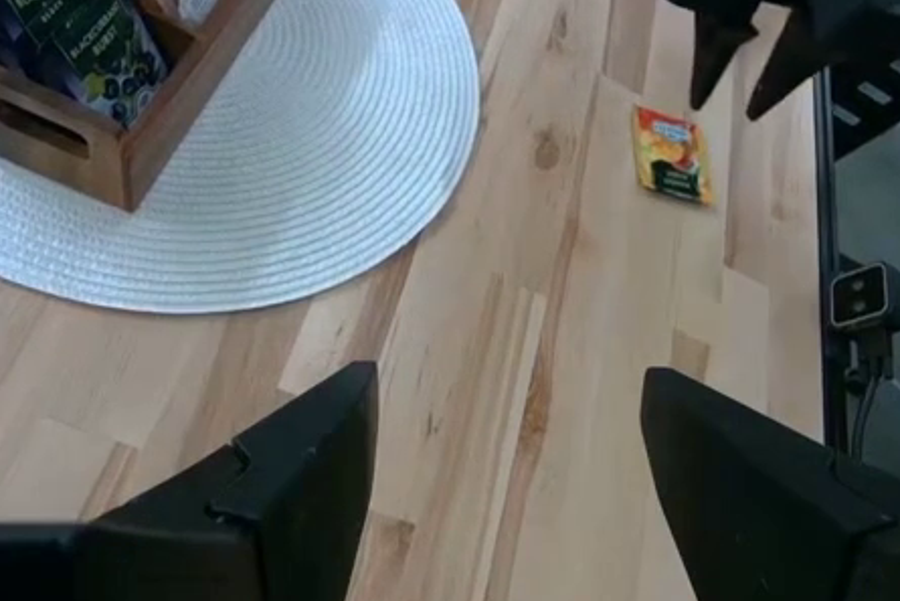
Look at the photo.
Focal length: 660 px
<question>What is the fingertip distance to the brown wooden tray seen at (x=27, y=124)?</question>
<answer>28.4 centimetres</answer>
